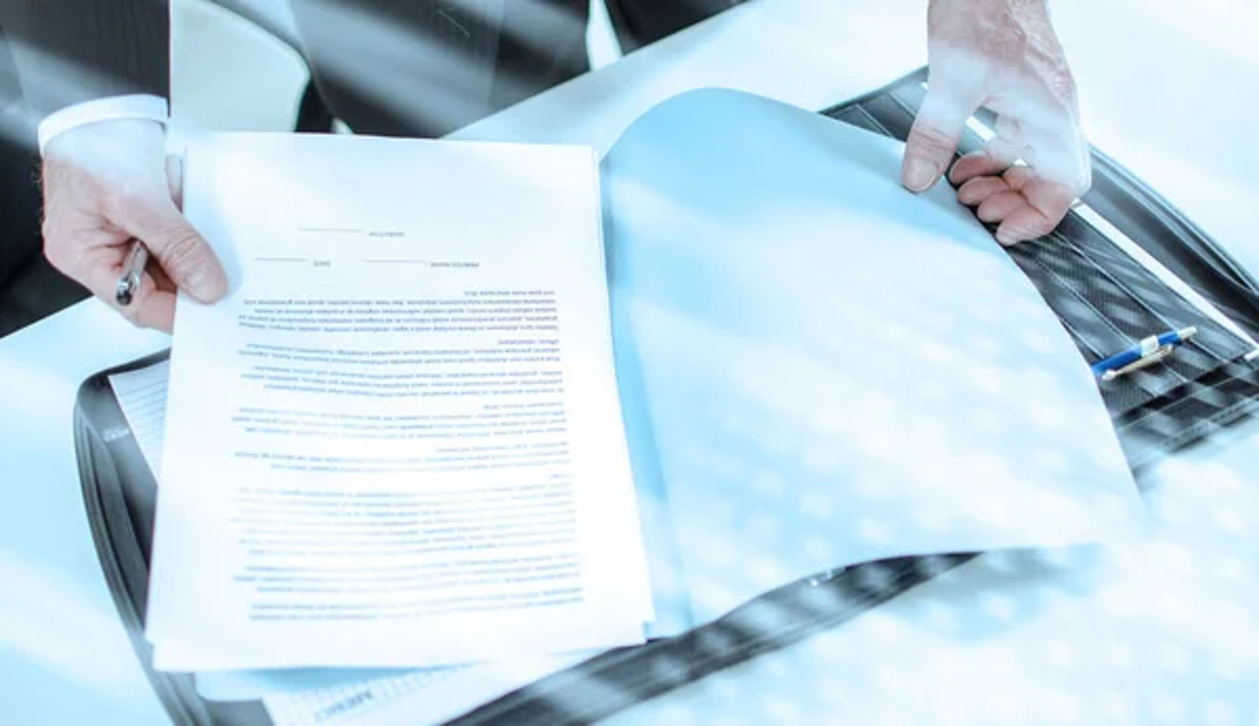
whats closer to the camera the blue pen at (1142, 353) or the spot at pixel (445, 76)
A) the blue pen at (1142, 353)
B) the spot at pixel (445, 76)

A

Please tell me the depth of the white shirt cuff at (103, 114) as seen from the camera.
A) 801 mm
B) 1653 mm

A

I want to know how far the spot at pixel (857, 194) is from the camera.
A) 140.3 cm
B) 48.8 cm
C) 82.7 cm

C

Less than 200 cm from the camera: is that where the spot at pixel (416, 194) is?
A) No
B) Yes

B

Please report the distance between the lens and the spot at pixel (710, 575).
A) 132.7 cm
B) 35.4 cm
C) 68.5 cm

C

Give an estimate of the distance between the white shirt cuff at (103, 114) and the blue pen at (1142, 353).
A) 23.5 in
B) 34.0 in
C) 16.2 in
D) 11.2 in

A

